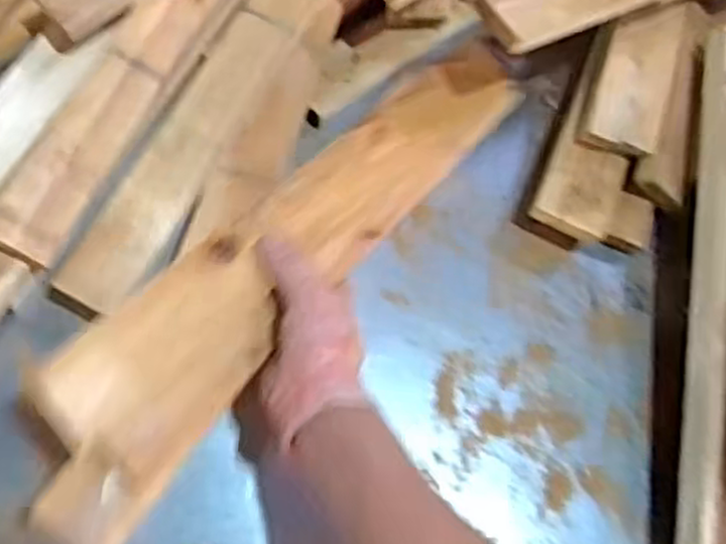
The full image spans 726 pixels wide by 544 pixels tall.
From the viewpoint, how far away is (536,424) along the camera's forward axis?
655 mm

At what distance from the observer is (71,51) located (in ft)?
2.049

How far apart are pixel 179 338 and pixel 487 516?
27.4 cm

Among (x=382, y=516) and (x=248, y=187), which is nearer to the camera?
(x=382, y=516)

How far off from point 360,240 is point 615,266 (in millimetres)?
247

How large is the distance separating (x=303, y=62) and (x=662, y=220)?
35.8cm

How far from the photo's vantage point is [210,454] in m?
0.589

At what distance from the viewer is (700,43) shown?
2.470 feet

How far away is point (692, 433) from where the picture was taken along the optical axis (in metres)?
0.633

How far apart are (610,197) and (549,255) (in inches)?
2.90

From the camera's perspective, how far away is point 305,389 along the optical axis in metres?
0.506

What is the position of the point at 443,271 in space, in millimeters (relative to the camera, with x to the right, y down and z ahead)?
(67, -4, 684)

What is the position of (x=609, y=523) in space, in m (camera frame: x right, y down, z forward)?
(0.184, 0.189, 0.642)

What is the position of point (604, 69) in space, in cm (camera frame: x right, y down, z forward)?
(22.5, -19.6, 72.4)

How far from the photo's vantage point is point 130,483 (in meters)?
0.498

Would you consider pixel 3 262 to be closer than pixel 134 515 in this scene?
No

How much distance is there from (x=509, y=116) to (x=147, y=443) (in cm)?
45.6

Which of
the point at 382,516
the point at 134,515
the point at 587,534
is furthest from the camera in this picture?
the point at 587,534

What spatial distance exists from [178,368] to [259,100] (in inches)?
10.33

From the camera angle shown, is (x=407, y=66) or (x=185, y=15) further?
(x=407, y=66)

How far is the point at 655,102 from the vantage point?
718 millimetres

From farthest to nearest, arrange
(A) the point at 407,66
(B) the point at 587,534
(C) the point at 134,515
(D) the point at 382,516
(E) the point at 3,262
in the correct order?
(A) the point at 407,66, (B) the point at 587,534, (E) the point at 3,262, (C) the point at 134,515, (D) the point at 382,516

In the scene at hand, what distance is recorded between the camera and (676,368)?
2.174ft
